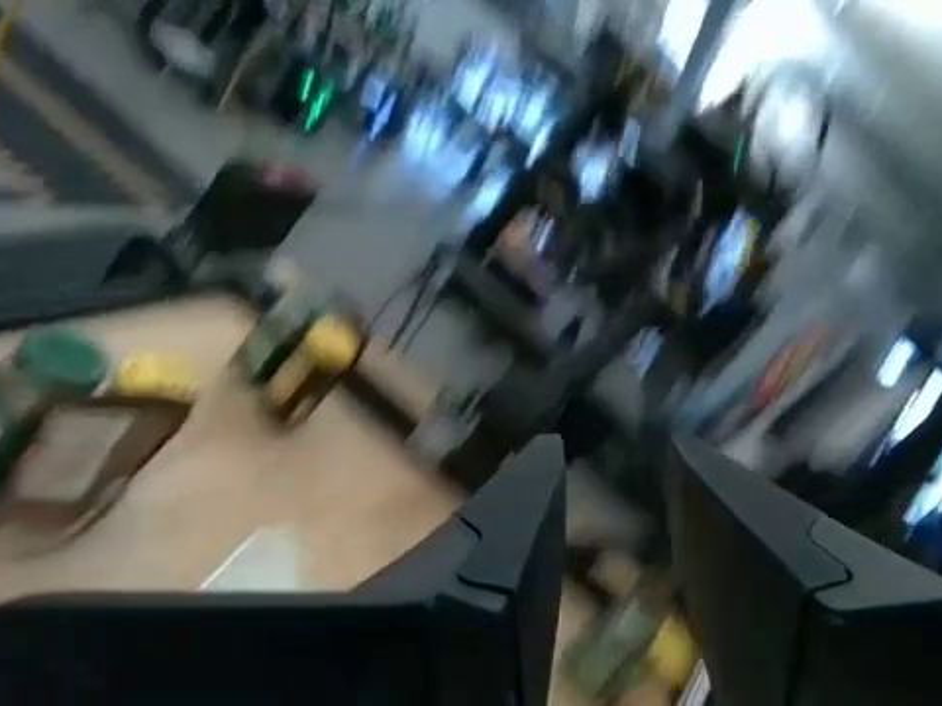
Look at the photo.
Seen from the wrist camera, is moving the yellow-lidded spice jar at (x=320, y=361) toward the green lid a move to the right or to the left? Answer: left
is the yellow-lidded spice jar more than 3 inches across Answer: no
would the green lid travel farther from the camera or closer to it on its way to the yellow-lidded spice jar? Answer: farther
